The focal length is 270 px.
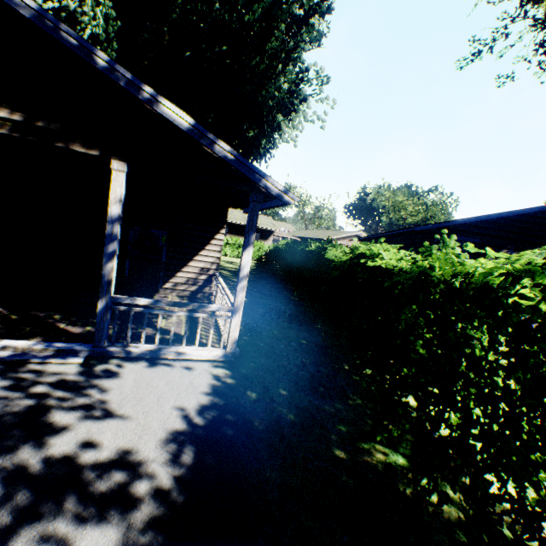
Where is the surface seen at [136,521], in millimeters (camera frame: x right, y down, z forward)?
(-1253, 2276, 2498)

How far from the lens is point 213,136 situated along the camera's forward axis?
455 centimetres

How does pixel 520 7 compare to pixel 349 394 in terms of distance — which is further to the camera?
pixel 520 7

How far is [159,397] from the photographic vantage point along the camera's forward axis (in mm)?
4293

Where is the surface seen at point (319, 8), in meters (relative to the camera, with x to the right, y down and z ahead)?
(1.83, -10.40, 10.76)

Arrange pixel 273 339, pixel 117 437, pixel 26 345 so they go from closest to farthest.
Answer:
pixel 117 437, pixel 26 345, pixel 273 339

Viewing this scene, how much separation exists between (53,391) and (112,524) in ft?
7.99

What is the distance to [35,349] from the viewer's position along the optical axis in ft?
15.5

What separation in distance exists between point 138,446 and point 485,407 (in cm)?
379

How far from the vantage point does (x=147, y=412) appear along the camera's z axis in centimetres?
393

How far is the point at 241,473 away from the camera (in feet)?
10.5

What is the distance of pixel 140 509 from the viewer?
2.61 metres

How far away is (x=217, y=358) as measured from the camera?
18.8 feet

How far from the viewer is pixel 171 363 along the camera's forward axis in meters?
5.40

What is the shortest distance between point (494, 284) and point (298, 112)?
2323cm

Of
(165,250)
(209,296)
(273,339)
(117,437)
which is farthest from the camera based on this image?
(209,296)

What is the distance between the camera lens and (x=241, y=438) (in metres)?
3.76

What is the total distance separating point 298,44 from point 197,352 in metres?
13.2

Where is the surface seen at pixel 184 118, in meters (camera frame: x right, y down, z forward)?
(-1.42, -2.48, 4.38)

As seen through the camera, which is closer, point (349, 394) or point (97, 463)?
point (97, 463)

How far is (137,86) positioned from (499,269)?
5398mm

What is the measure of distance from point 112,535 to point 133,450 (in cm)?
94

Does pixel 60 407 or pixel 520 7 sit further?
pixel 520 7
